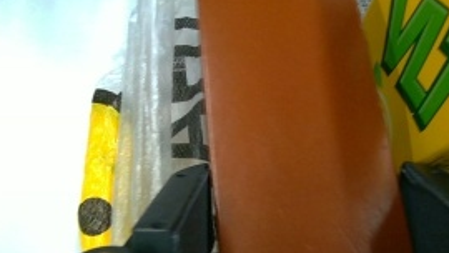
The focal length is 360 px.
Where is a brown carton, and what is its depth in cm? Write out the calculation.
Position in the image: (295, 173)
Edges: (214, 174), (389, 157)
Size in pixels = sqrt((389 - 214)**2 + (174 - 157)**2) = 176 px
Real size ~ 4.1 cm
Depth = focal length * real size / size in pixels = 360 * 4.1 / 176 = 8.4 cm
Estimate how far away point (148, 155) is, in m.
0.116
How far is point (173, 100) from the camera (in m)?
0.120
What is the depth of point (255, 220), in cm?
8.1
